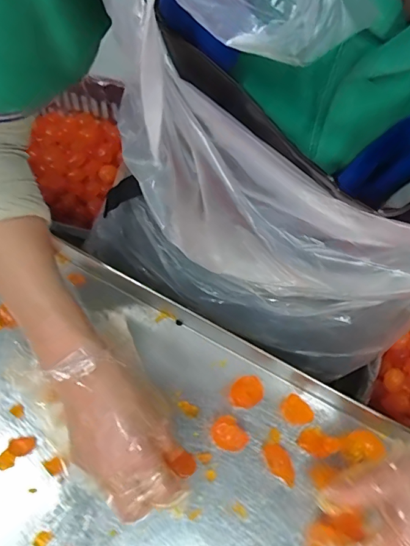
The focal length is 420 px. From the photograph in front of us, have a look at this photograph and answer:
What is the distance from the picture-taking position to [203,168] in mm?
192

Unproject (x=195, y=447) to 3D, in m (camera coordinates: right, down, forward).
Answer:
(-0.008, 0.151, 0.364)

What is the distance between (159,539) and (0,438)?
0.518 feet

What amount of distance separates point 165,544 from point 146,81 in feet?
1.13

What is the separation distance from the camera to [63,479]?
13.73 inches

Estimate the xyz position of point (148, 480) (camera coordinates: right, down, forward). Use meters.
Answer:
(-0.040, 0.148, 0.297)

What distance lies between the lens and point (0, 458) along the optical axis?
35.0 cm

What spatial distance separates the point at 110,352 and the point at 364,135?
0.715 ft

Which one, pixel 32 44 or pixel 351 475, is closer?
pixel 32 44

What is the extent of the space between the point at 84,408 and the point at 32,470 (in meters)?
0.10

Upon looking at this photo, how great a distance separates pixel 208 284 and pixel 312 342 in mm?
109

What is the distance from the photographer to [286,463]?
1.221 feet

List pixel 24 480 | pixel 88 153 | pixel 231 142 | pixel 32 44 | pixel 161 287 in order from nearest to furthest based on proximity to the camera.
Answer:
pixel 231 142, pixel 32 44, pixel 24 480, pixel 161 287, pixel 88 153

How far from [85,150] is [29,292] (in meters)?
0.49

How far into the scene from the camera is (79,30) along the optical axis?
0.22 meters

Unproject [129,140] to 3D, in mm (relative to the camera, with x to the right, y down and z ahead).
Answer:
(-52, -90, 284)

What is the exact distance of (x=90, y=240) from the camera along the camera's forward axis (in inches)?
18.89

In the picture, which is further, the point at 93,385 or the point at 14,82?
the point at 93,385

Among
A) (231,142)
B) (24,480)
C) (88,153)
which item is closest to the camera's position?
(231,142)

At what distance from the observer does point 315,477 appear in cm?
36.5

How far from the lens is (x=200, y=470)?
1.175 feet

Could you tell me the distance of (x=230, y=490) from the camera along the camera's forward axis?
357 millimetres

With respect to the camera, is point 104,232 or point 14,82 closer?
point 14,82
